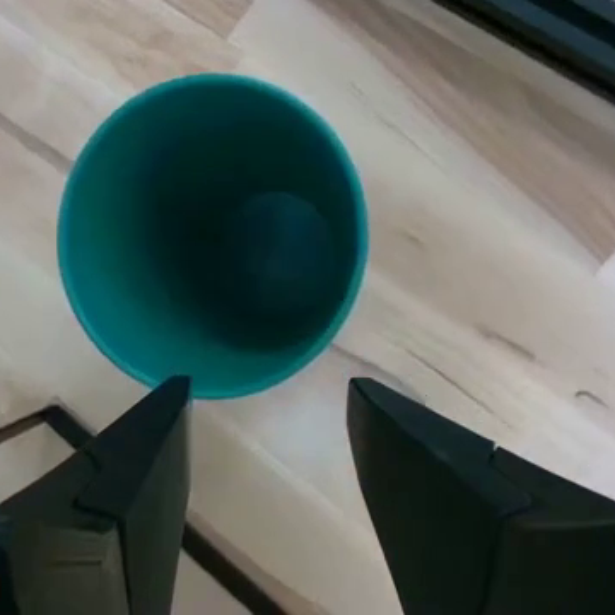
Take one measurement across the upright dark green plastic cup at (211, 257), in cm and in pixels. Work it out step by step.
Real size ≈ 7.7 cm
Edge pixels: (211, 74), (211, 398)
Apparent size = 398 - 74 = 324 px
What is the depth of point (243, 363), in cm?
15.9
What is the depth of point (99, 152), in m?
0.14
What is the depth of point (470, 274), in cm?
21.3
